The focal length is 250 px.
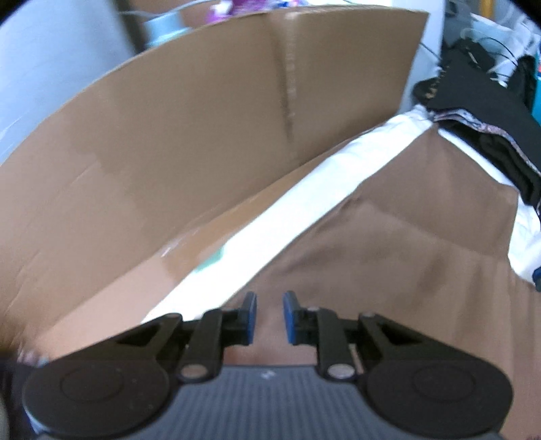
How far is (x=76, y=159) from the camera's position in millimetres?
175

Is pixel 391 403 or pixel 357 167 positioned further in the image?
pixel 357 167

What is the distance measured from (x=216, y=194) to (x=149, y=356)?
0.25 meters

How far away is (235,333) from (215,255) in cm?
17.9

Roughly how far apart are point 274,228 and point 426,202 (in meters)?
0.18

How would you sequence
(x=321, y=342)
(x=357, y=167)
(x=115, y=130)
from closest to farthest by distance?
1. (x=321, y=342)
2. (x=115, y=130)
3. (x=357, y=167)

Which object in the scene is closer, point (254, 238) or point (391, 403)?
point (391, 403)

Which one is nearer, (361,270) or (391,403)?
(391,403)

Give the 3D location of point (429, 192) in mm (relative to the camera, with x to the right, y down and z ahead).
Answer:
(195, -49, 255)

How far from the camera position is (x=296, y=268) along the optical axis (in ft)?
0.78

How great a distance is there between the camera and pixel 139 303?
27.0 cm

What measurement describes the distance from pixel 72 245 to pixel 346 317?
12.07 inches

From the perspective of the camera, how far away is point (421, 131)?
12.21 inches

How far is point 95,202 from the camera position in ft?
0.71

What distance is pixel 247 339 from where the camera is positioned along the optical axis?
0.302 feet

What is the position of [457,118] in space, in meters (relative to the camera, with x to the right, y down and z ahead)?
(0.287, -0.175, 0.268)

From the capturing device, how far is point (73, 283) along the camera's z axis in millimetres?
253

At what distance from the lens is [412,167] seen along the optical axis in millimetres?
279

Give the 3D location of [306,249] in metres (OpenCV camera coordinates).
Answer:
(0.037, 0.016, 0.245)

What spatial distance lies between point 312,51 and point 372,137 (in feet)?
0.54

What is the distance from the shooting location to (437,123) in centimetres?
31.1

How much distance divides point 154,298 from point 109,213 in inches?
4.37

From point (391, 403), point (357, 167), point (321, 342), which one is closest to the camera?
point (391, 403)
